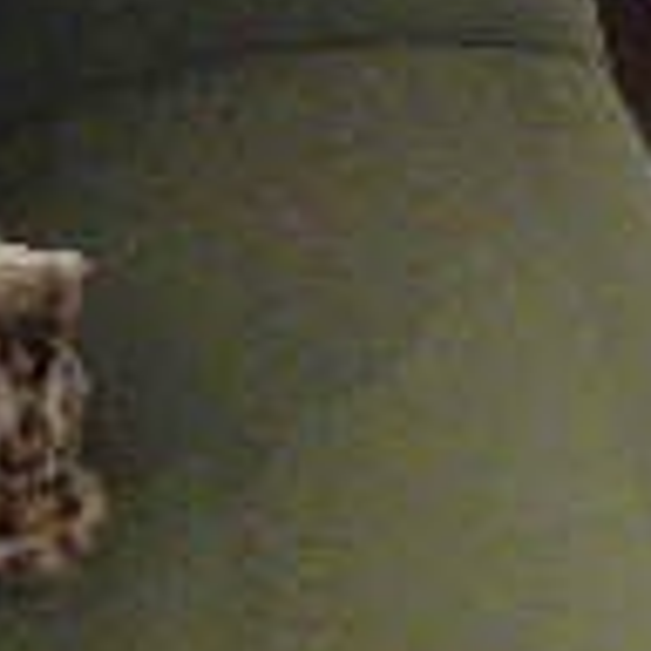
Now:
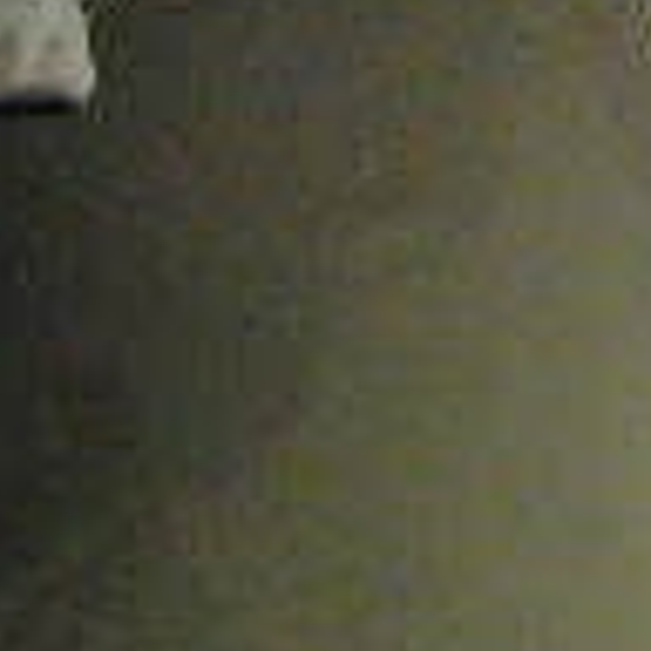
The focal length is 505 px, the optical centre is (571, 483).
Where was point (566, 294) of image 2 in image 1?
[553, 525]
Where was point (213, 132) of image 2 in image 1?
[274, 447]
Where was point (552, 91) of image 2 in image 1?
[549, 342]
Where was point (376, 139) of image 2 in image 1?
[400, 432]
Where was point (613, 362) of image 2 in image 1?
[591, 568]
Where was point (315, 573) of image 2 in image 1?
out of view
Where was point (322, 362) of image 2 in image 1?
[366, 612]
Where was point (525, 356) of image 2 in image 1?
[517, 580]
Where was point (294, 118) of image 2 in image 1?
[335, 426]
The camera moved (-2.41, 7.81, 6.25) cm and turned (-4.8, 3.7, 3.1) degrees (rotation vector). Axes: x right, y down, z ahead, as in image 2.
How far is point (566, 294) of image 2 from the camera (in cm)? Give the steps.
Match in image 1: (553, 525)
Lens distortion: small
Without the rotation = (553, 525) rotated by (4.8, -3.7, -3.1) degrees = (522, 484)
Shift in y = 484 − 294 = 190 px
Pixels from centre = 484 − 483 = 1 px
Depth = (focal length × move down − pixels from centre × move ahead) / shift = (505 × 7.81 − 1 × 6.25) / 190 = (3944.05 − 6.25) / 190 = 3937.8 / 190 = 20.7 cm
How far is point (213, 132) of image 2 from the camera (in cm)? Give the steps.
Match in image 1: (274, 447)
Lens distortion: too large to triangulate
Depth by eye ≈ 10.4 cm
